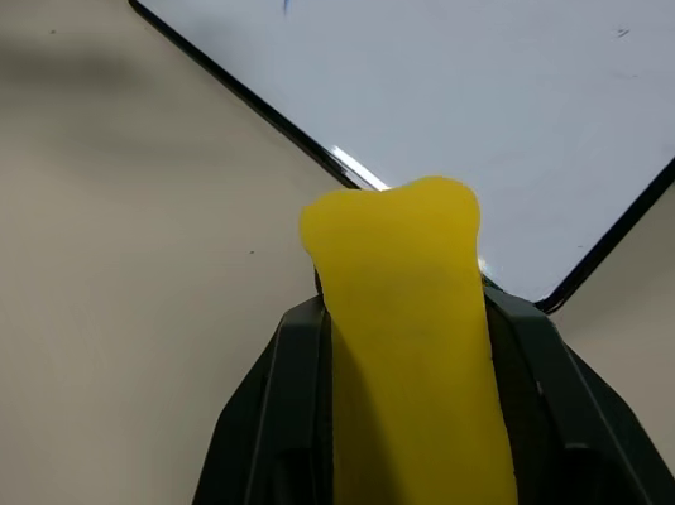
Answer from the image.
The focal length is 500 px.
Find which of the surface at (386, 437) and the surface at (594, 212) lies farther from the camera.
The surface at (594, 212)

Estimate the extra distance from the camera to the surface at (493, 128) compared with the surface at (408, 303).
4.0 inches

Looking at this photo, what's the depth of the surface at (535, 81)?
7.4 inches

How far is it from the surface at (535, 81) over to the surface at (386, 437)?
6.3 inches

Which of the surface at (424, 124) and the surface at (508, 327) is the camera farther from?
The surface at (424, 124)

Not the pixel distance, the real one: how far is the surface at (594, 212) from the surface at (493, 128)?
1.9 inches

